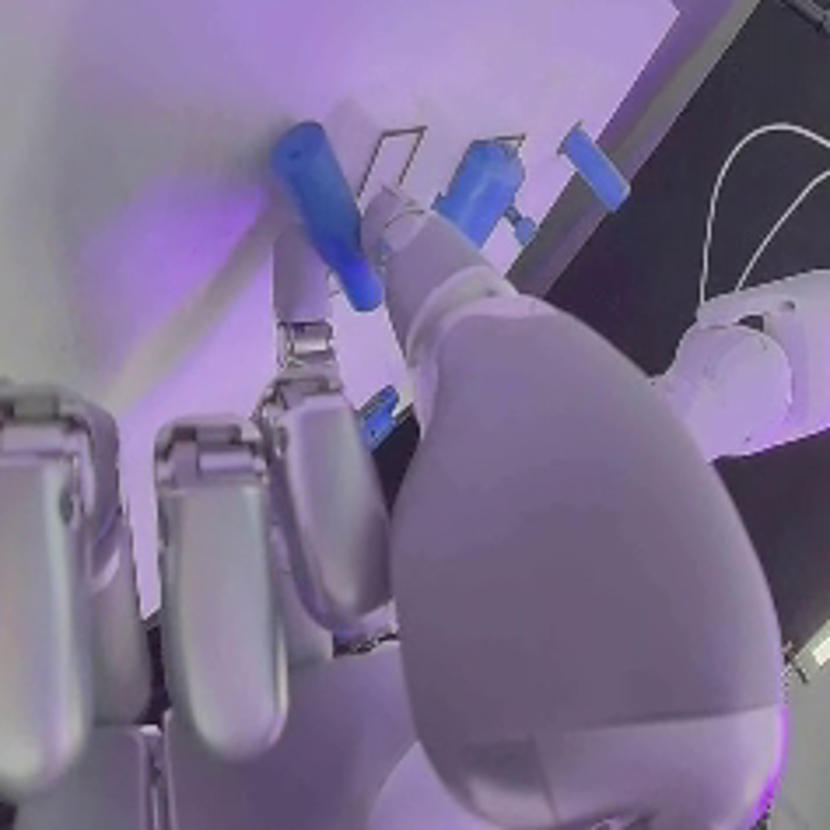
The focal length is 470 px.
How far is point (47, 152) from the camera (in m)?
0.062
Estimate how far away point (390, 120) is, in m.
0.129
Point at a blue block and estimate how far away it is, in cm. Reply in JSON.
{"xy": [485, 187], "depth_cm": 14.3}
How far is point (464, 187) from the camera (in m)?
0.146
